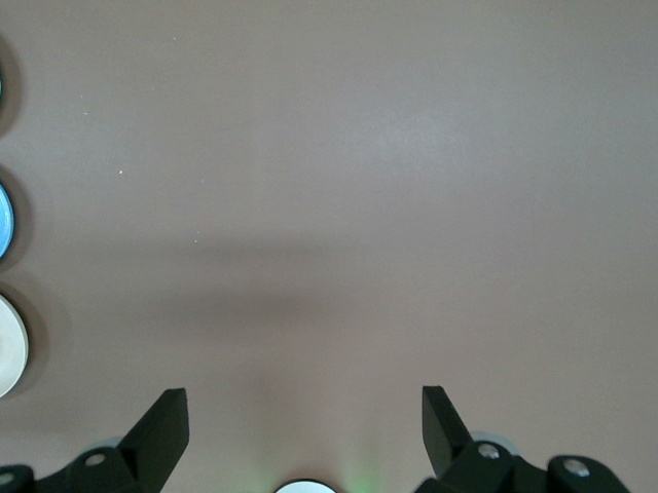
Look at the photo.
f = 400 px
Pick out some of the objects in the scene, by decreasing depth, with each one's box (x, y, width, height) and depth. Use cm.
white round lid: [0, 296, 29, 101], 66.6 cm
blue round lid: [0, 185, 14, 73], 62.3 cm

